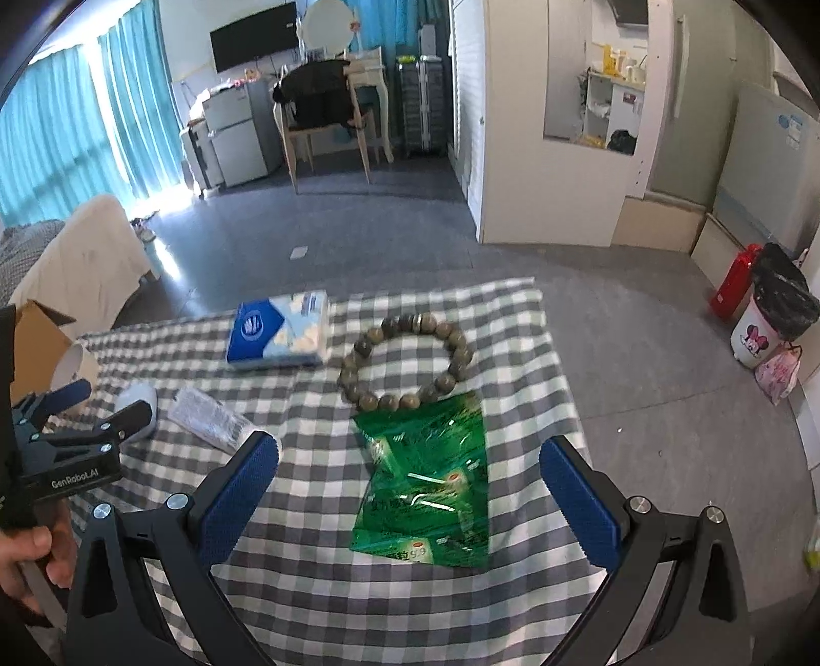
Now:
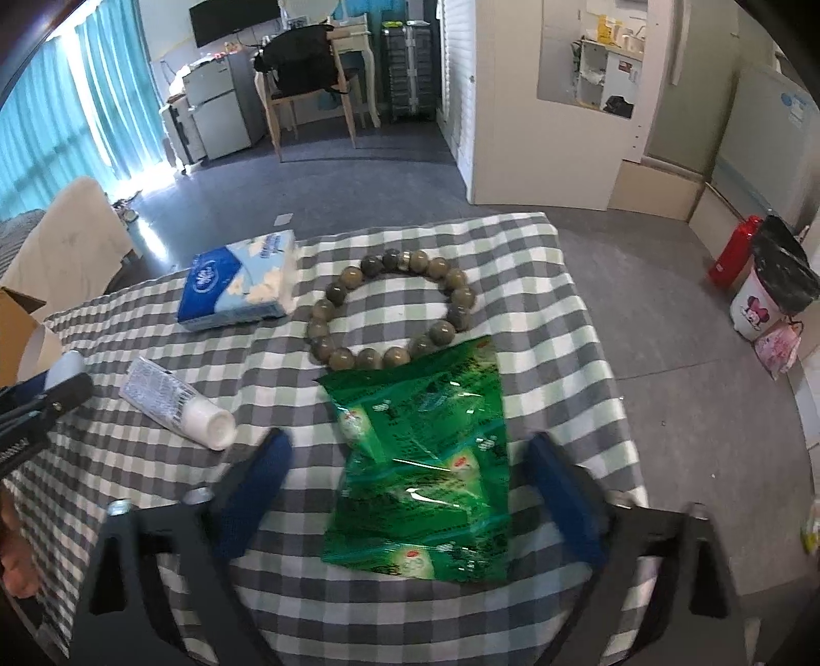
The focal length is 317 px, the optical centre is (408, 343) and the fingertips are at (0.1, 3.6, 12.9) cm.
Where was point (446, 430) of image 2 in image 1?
[444, 455]
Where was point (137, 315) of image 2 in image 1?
[181, 348]
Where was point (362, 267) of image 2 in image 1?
[383, 327]
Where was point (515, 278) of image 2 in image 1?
[504, 339]
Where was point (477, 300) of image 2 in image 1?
[473, 357]
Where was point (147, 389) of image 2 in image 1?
[198, 415]
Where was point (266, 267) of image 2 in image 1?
[306, 323]
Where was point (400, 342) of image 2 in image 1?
[412, 389]
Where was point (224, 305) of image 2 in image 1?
[270, 352]
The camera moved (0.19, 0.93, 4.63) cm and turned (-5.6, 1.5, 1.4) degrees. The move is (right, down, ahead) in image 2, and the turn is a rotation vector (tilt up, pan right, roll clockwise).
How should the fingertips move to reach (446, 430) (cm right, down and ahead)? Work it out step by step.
In image 1: (444, 455)
Lens distortion: too large to triangulate
Depth by eye ≈ 10.4 cm
Right of the camera = (x - centre x) · depth / focal length = (446 - 408) · 10.4 / 317 = 1.2 cm
Down from the camera = (y - centre y) · depth / focal length = (430 - 343) · 10.4 / 317 = 2.9 cm
Offset = (right, down, depth) - fingertips = (1.2, 2.9, 10.4) - (0.1, 3.6, 12.9) = (1.1, -0.7, -2.5) cm
Would the fingertips close on that exact spot? maybe
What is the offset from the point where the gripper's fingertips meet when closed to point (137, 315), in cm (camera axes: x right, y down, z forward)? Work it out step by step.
In image 1: (181, 348)
Lens distortion: too large to triangulate
Depth by eye ≈ 17.7 cm
Right of the camera ≈ -21.1 cm
Down from the camera ≈ -2.2 cm
Offset = (right, down, depth) - fingertips = (-21.1, -2.2, 17.7) - (0.1, 3.6, 12.9) = (-21.2, -5.8, 4.8) cm
Would the fingertips close on that exact spot? no
